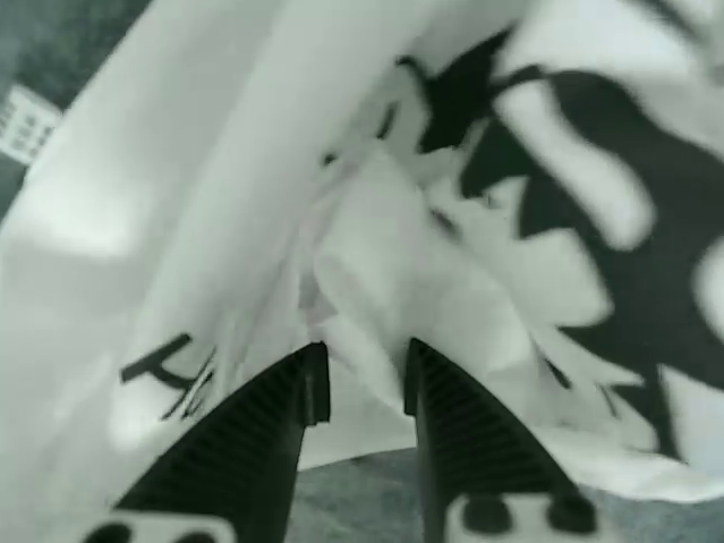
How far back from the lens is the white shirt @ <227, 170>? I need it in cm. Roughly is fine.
Maybe 12 cm.

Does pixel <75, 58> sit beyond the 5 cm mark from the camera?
yes

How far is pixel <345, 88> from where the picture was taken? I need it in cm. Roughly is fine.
It's 11 cm away.

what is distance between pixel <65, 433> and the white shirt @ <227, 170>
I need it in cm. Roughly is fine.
Best guess: 10 cm.

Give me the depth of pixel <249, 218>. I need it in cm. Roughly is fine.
Maybe 13 cm.

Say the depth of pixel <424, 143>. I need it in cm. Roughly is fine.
It's roughly 11 cm from the lens.

